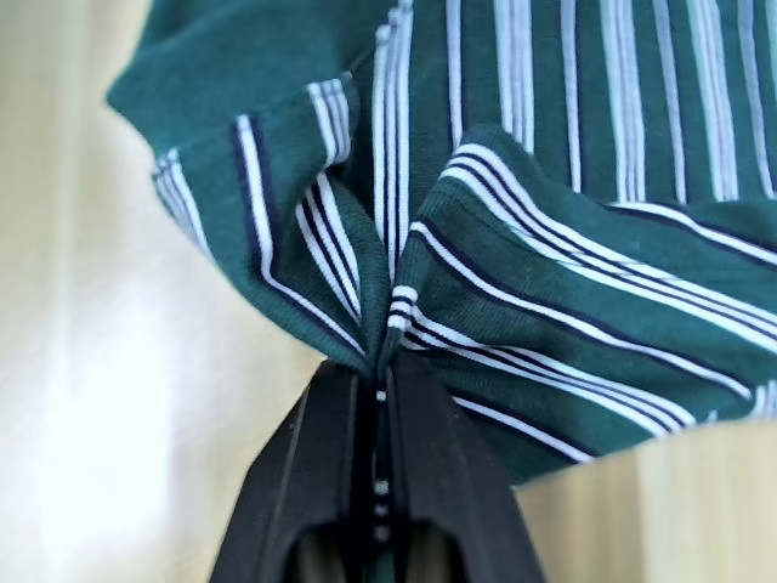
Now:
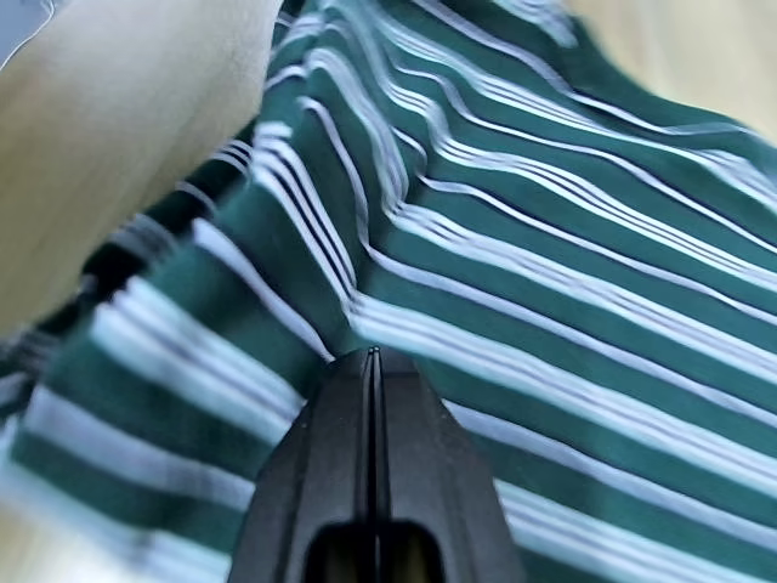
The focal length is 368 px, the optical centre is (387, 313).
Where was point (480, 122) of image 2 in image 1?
out of view
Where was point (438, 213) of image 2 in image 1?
out of view
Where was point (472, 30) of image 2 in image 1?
out of view
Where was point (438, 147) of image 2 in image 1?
out of view
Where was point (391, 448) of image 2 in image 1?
on the gripper
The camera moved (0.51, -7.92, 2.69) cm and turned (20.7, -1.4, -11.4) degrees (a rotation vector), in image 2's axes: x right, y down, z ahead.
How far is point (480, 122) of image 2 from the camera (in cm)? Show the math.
Match in image 1: out of view, so can't triangulate
Depth ≈ 14.9 cm
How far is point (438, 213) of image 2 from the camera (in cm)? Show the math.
Match in image 1: out of view, so can't triangulate
Depth ≈ 12.8 cm
